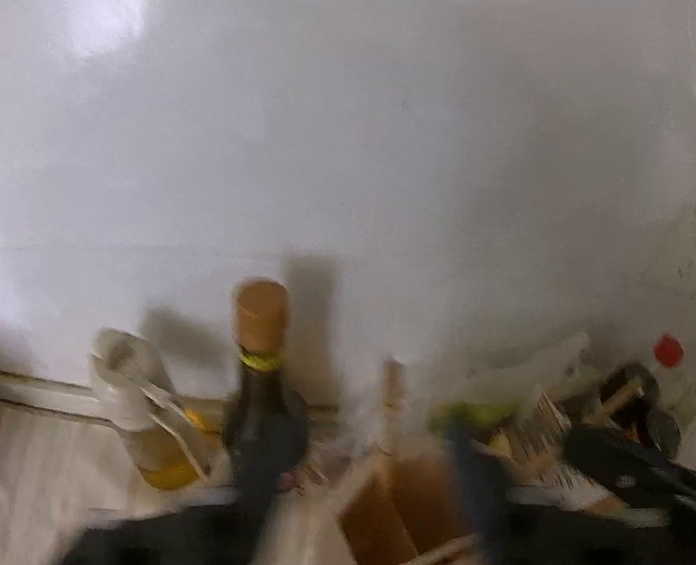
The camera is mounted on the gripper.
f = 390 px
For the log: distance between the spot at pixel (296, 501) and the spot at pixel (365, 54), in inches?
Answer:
14.9 inches
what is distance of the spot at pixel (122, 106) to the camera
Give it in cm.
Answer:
17.7 centimetres
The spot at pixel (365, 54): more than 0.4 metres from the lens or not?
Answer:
No
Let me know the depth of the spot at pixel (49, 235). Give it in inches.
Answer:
8.8 inches
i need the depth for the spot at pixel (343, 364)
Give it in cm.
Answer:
33.2 centimetres
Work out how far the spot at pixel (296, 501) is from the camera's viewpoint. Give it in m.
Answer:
0.334 metres
